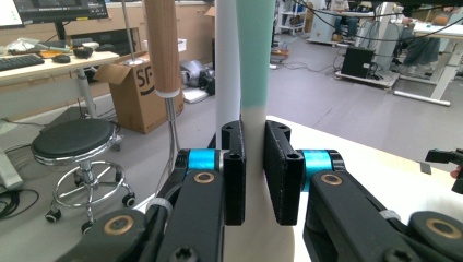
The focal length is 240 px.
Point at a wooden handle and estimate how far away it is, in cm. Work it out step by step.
Position in the image: (167, 57)
Edges: (148, 49), (176, 46)
Apparent size = sqrt((176 - 148)^2 + (49 - 46)^2) = 28 px
Real size: about 1.7 cm
Depth = focal length * real size / apparent size = 240 * 1.7 / 28 = 14.6 cm
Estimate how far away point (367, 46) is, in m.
3.022
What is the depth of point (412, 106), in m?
2.411
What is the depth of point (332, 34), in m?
4.938
